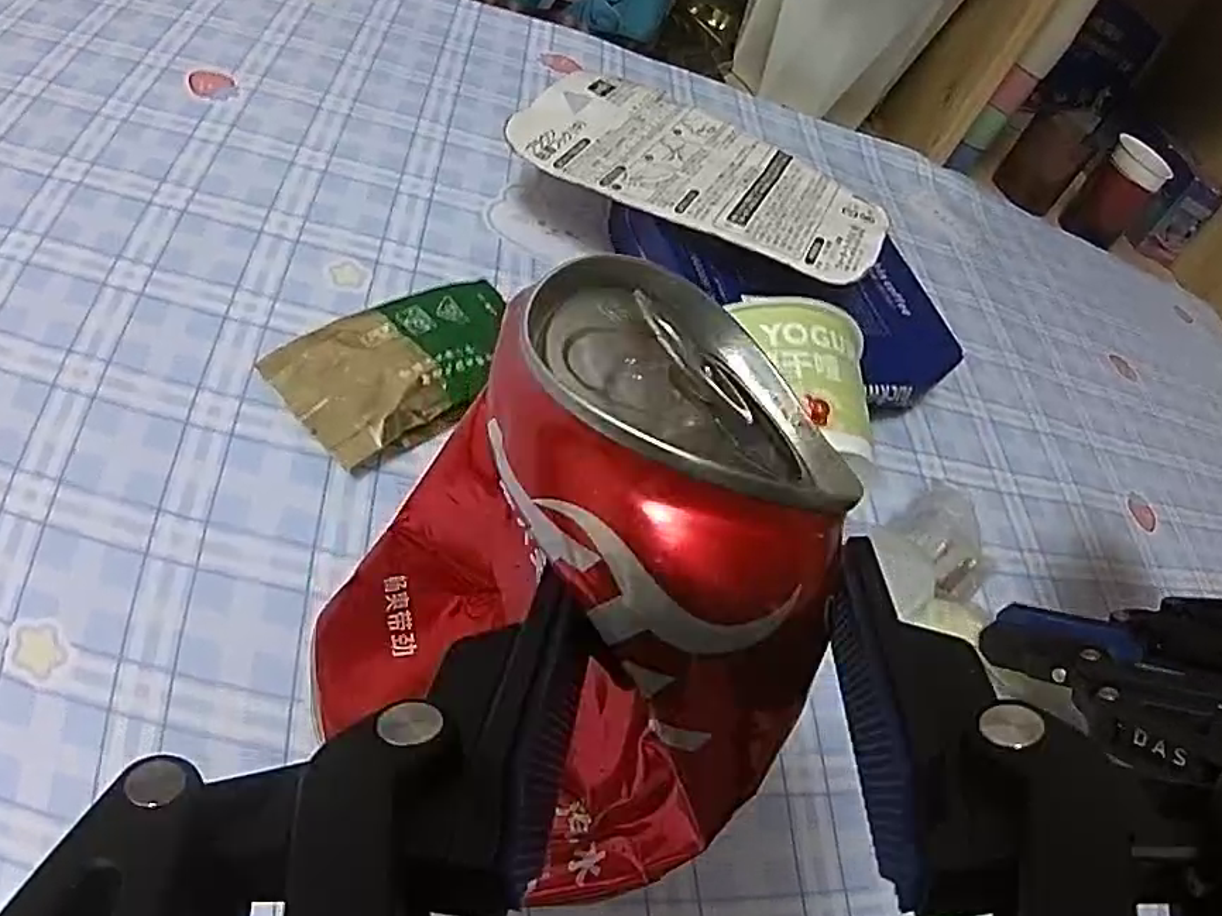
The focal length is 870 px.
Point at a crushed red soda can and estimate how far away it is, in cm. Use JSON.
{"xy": [637, 453], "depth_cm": 10.8}
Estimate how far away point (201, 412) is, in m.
0.252
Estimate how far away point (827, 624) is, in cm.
11.8
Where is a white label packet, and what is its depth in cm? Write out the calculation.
Location: (652, 153)
Edges: (531, 104), (882, 245)
Size in pixels = √((882 - 531)² + (245 - 104)²) = 378 px
Physical size ≈ 16.8 cm
Depth = focal length · physical size / size in pixels = 870 · 16.8 / 378 = 38.7 cm
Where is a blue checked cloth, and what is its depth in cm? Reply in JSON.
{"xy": [17, 434], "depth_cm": 21.0}
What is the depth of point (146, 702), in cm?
18.2
